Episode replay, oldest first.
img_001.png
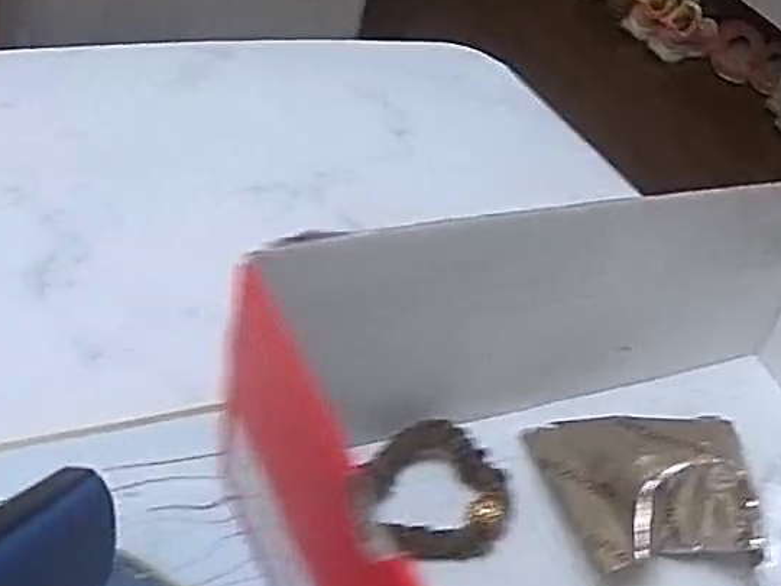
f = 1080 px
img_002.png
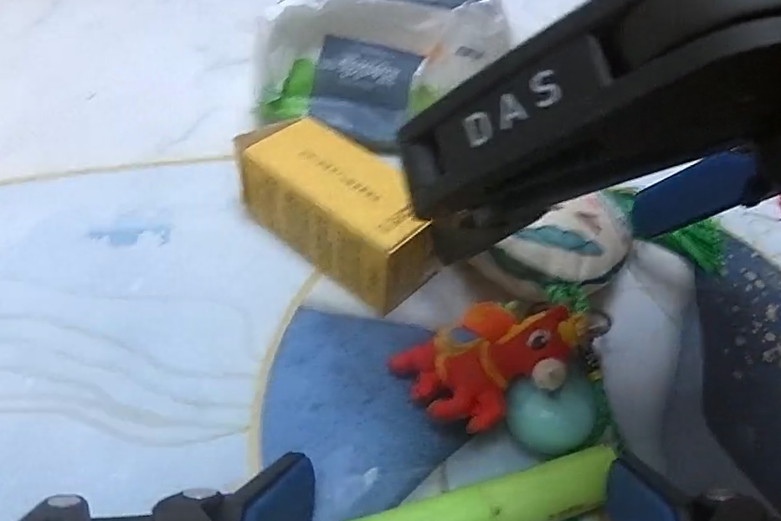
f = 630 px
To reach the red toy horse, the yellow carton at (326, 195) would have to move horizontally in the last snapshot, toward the right.
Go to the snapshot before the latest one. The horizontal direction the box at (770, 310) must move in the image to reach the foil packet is left.
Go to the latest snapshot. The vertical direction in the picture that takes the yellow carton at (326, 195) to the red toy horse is down.
